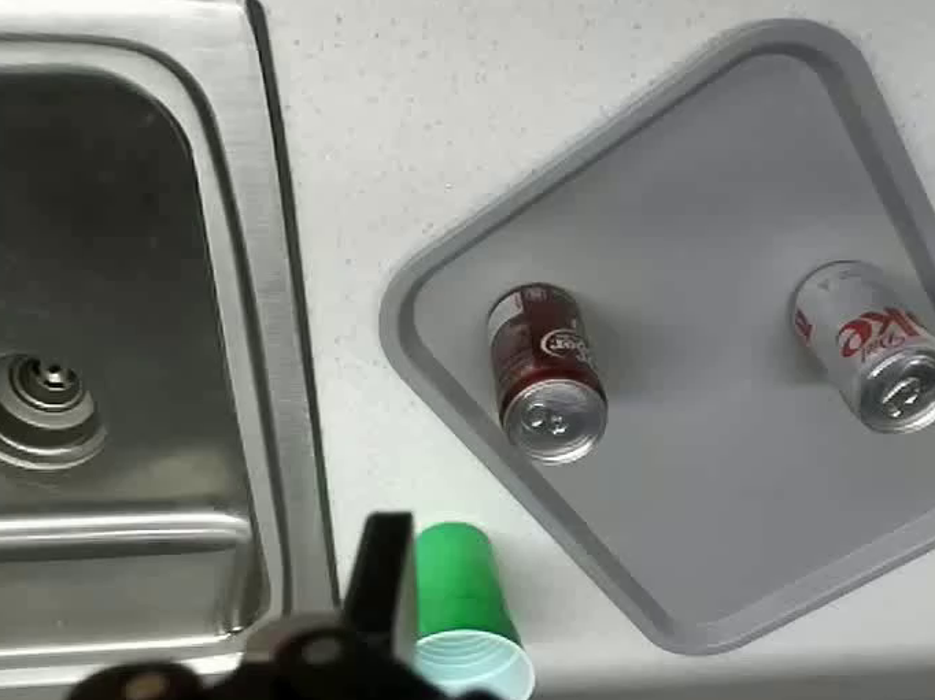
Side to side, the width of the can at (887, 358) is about 54 millimetres.
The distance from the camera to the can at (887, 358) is 517 millimetres.
